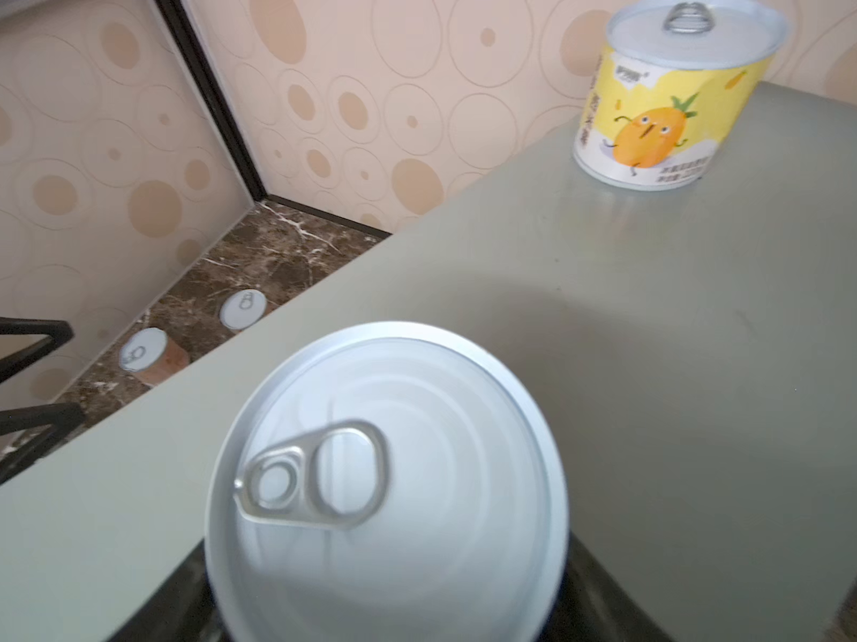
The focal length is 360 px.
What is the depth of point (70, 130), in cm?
56.7
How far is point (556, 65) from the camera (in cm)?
41.3
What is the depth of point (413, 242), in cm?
20.9
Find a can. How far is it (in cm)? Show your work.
Position in the image: (686, 56)
Opposite edges: (605, 46), (734, 123)
Size in pixels = sqrt((734 - 605)**2 + (123 - 46)**2) = 150 px
True size ~ 7.2 cm
Depth = focal length * true size / size in pixels = 360 * 7.2 / 150 = 17.3 cm
